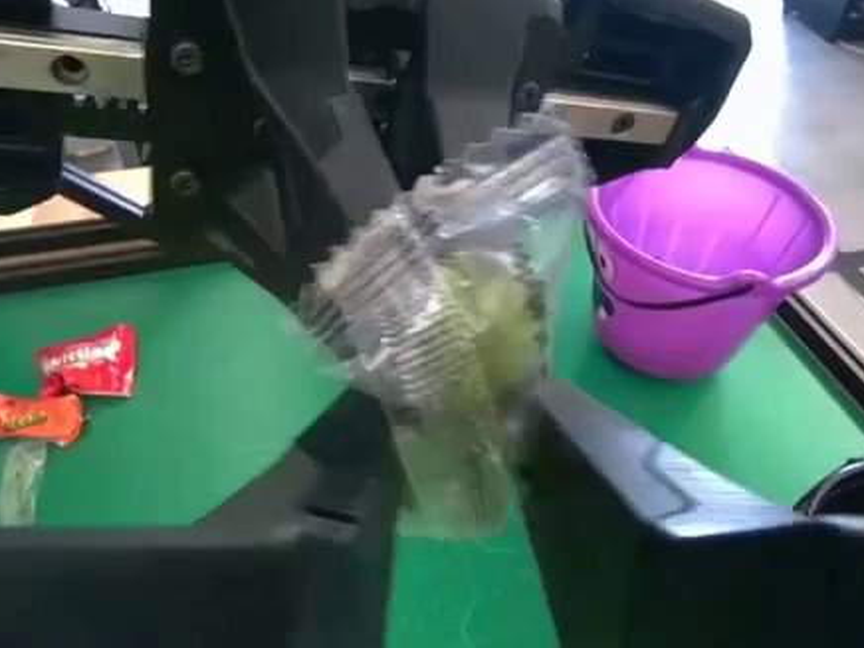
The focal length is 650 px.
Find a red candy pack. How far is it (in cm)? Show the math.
Pixel: (88, 363)
Endpoints: (36, 360), (135, 360)
Apparent span = 135 − 36 = 99 px
Actual span ≈ 7.5 cm
Distance = focal length × actual span ÷ apparent span = 650 × 7.5 ÷ 99 = 49.2 cm
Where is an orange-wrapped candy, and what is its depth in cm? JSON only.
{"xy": [44, 419], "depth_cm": 46.3}
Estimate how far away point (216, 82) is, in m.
0.109
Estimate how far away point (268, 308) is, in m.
0.567
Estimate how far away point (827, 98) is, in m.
2.642
